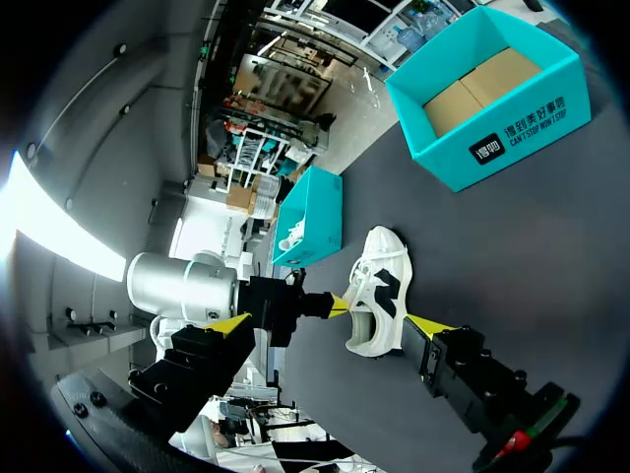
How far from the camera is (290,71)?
148.60 inches

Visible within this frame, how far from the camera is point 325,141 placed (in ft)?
10.733

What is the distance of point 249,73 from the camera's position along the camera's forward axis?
358.0 cm

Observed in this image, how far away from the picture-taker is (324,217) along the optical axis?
26.91 inches

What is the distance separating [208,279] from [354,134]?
278.0 cm

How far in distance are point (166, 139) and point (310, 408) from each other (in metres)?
4.730

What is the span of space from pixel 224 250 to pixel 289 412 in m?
3.310

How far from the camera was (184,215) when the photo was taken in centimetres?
422.6

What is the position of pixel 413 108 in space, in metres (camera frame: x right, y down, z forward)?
(0.201, -0.315, 0.383)

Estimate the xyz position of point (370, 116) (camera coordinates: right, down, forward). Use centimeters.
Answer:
(54.0, -162.1, 227.4)

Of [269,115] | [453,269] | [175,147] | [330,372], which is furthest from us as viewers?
[175,147]

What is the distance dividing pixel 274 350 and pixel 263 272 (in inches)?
28.49

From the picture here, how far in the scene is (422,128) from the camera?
0.350 m

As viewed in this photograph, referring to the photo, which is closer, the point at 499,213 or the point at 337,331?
the point at 499,213

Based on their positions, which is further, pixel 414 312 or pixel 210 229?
pixel 210 229

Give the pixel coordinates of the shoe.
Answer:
(372, 341)

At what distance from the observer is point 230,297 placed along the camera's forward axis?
0.262 metres

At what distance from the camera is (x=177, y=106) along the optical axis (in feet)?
7.362
